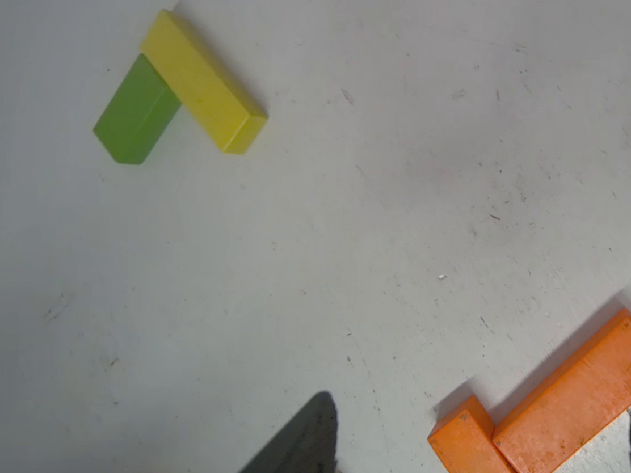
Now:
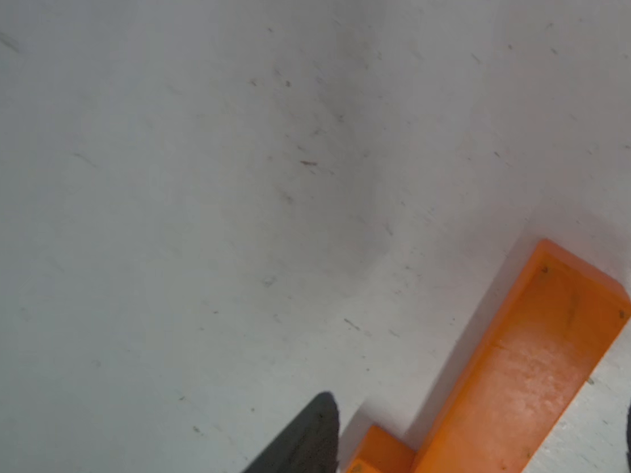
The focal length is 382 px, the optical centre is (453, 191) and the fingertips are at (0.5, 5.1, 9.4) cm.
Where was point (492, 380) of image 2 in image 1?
[573, 384]
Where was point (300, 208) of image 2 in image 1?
[479, 241]
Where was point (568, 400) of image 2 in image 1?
[619, 412]
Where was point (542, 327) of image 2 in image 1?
[615, 359]
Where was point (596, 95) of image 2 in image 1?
out of view
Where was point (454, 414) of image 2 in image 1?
[542, 399]
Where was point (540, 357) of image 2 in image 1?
[608, 378]
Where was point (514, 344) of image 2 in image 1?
[594, 364]
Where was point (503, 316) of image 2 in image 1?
[591, 344]
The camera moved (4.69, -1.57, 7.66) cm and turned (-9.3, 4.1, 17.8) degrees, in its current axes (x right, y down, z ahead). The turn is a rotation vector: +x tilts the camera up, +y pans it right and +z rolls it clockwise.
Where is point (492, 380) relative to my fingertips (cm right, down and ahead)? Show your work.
In image 1: (573, 384)
Lens distortion: small
Corrected for the turn = (573, 384) rotated by (9.3, -4.1, -17.8) degrees = (578, 272)
Disparity in y = 272 - 380 = -108 px
Pixels from centre = 272 - 191 = 81 px
Depth = (focal length * move down - pixels from centre * move ahead) / disparity = (382 * (-1.57) - 81 * 7.66) / (-108) = (-599.74 - 620.46) / (-108) = -1220.2 / (-108) = 11.3 cm
Right of the camera ≈ 1.1 cm
Down from the camera ≈ 5.2 cm
Offset = (right, down, depth) - fingertips = (1.1, 5.2, 11.3) - (0.5, 5.1, 9.4) = (0.6, 0.1, 1.9) cm
Between the fingers? no
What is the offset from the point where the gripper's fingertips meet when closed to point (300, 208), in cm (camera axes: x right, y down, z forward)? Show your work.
In image 1: (479, 241)
Lens distortion: small
Corrected for the turn = (479, 241) rotated by (9.3, -4.1, -17.8) degrees = (456, 174)
Disparity in x = 456 - 300 = 156 px
Pixels from centre = 456 - 453 = 3 px
Depth = (focal length * move right - pixels from centre * move ahead) / disparity = (382 * 4.69 - 3 * 7.66) / 156 = (1791.58 - 22.98) / 156 = 1768.6 / 156 = 11.3 cm
Right of the camera = (x - centre x) * depth / focal length = (300 - 453) * 11.3 / 382 = -4.5 cm
Down from the camera = (y - centre y) * depth / focal length = (208 - 191) * 11.3 / 382 = 0.5 cm
Offset = (right, down, depth) - fingertips = (-4.5, 0.5, 11.3) - (0.5, 5.1, 9.4) = (-5.0, -4.6, 1.9) cm
Between the fingers? no
